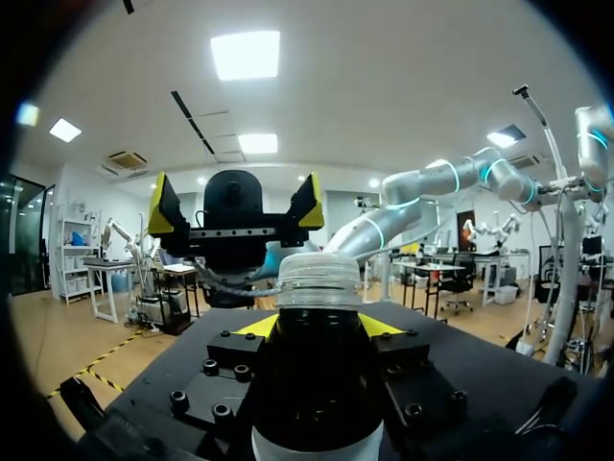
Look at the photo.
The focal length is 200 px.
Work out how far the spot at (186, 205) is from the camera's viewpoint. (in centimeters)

416.2

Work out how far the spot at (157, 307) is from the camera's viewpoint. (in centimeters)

166.5

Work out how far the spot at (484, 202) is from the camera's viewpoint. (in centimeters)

416.7

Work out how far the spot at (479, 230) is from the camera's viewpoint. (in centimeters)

299.8

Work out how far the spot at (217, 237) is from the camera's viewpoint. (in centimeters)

17.9

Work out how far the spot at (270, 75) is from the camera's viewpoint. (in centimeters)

128.4

